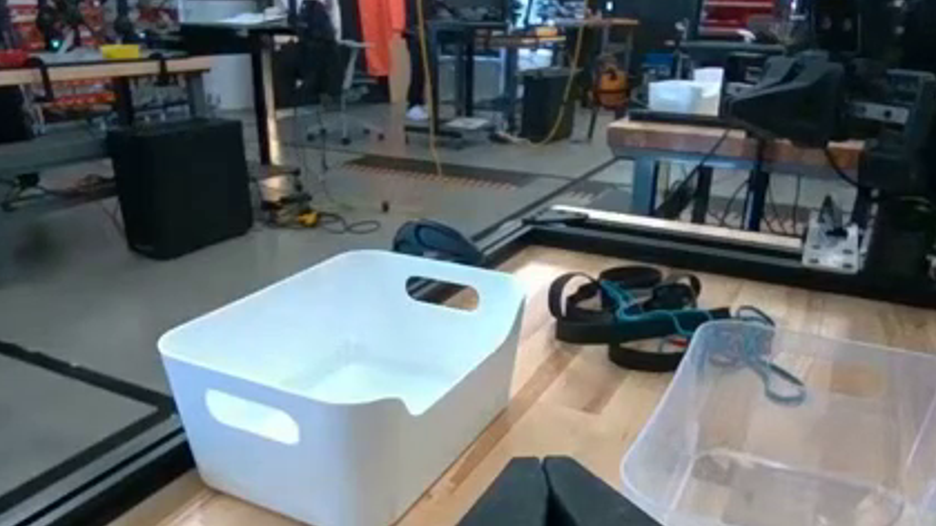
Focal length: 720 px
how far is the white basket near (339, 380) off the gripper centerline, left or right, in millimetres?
Left: 108 mm.
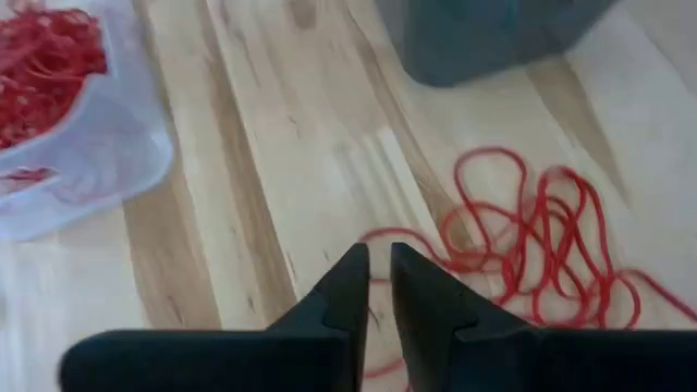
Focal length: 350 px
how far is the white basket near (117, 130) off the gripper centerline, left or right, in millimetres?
Left: 130 mm.
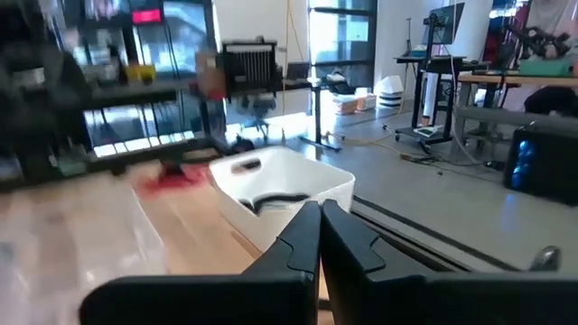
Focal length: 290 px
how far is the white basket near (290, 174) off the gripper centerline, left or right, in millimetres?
Left: 19 mm.
